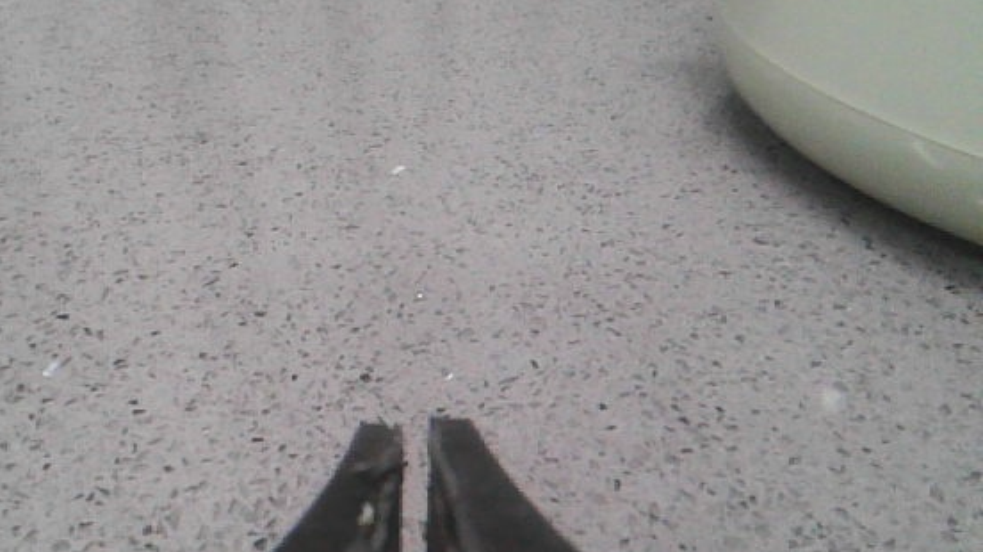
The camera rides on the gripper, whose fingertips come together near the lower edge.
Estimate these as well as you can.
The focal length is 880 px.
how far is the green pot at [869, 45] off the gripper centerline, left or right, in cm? 11.5 to the right
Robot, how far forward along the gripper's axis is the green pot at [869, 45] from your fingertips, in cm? 12.7
